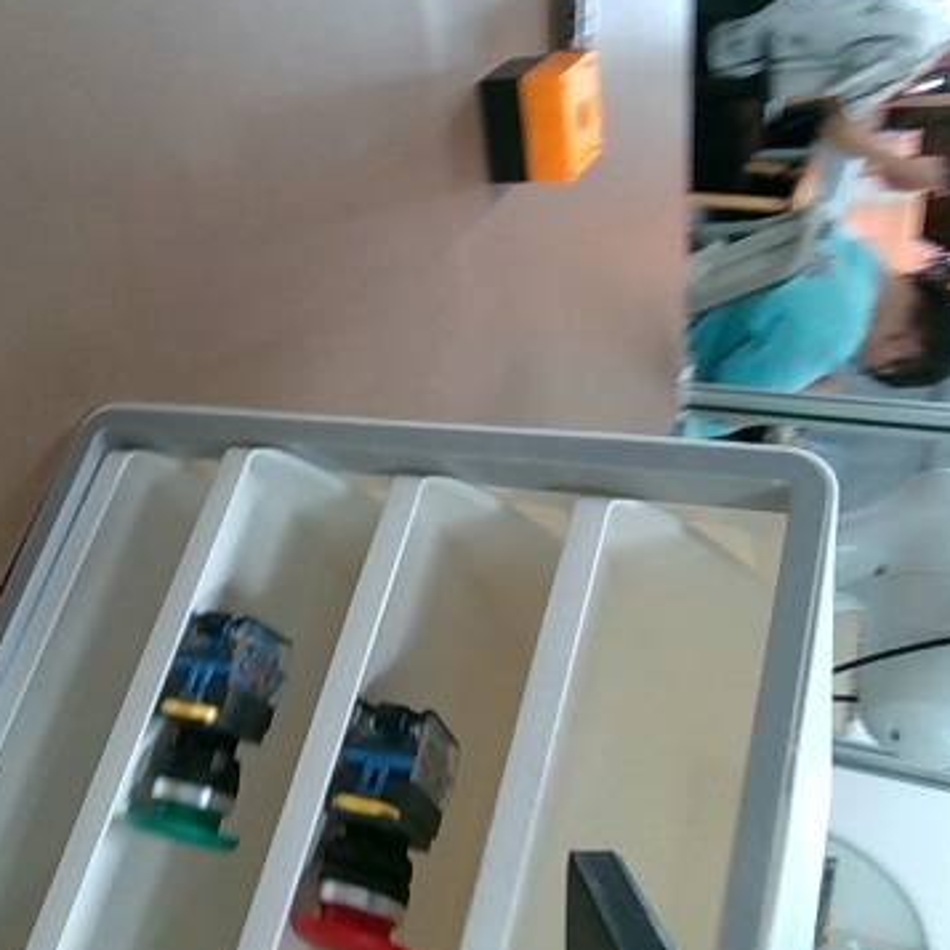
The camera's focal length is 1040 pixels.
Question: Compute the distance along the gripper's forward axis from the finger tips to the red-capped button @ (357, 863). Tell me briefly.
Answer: 15.2 cm from the fingertips.

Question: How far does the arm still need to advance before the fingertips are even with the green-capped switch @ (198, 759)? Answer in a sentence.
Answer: It's 17.8 cm.

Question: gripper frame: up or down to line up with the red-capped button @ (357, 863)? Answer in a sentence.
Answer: Go down.

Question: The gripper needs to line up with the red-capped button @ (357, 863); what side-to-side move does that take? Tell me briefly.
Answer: Looks like 1.8 cm right.

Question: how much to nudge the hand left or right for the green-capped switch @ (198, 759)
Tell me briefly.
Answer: 3.5 cm left.

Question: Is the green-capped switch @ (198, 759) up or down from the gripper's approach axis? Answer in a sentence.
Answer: Move down.

